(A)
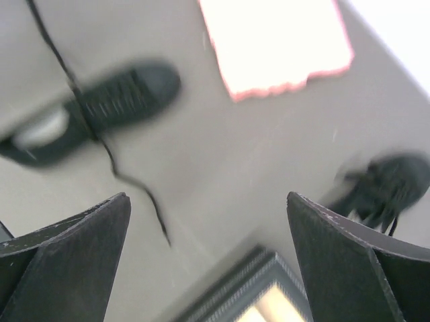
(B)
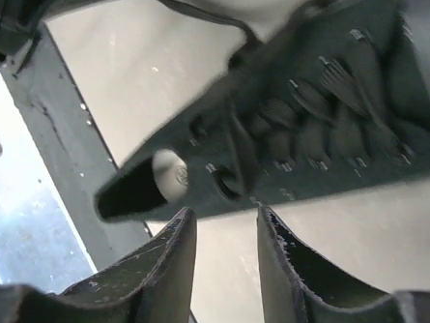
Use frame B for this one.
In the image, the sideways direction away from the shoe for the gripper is left.
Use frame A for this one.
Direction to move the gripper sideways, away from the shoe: left.
